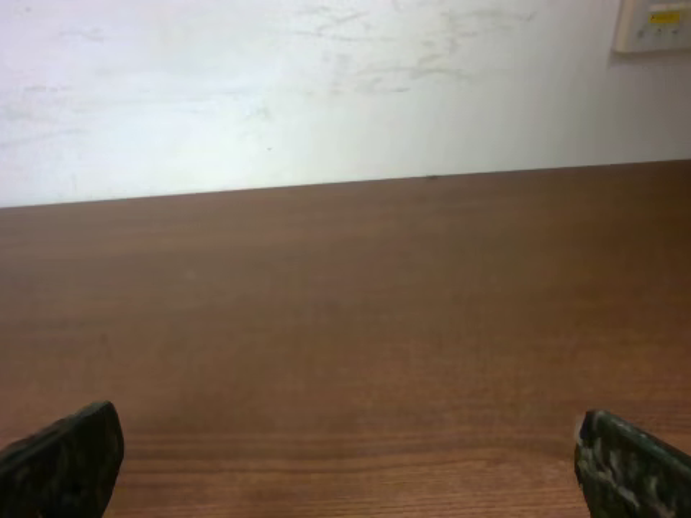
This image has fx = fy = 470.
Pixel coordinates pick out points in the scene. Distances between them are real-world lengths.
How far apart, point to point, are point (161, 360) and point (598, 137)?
Around 582 millimeters.

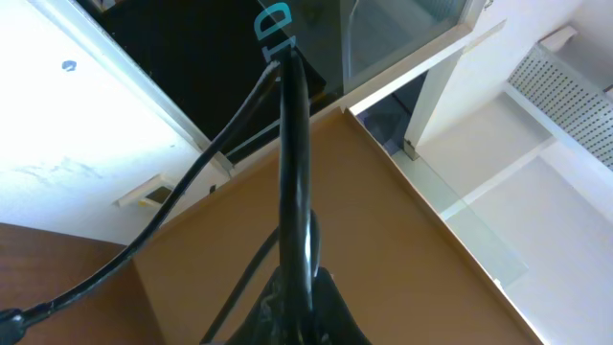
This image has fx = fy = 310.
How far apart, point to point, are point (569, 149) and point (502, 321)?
Around 1640 millimeters.

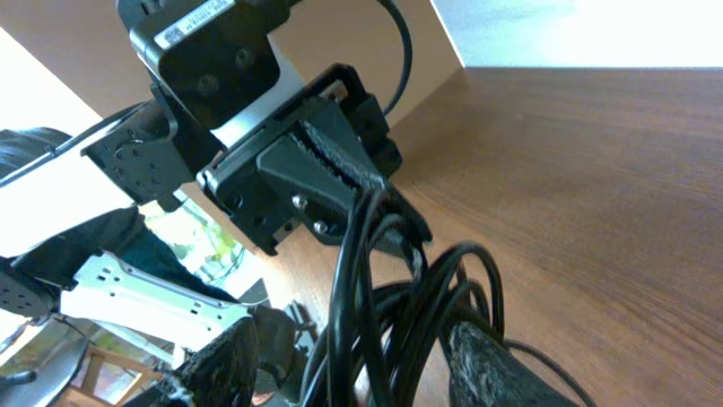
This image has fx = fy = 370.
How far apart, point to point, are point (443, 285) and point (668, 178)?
Around 514 millimeters.

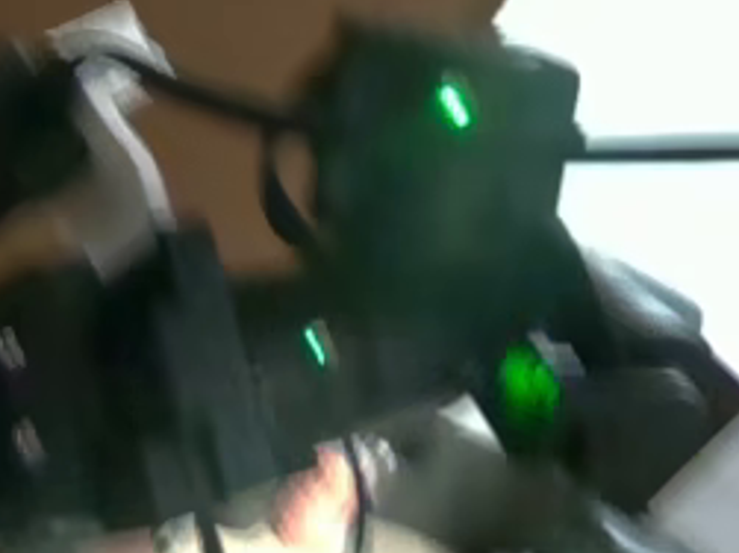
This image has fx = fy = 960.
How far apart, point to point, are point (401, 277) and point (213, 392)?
Around 77 millimeters.

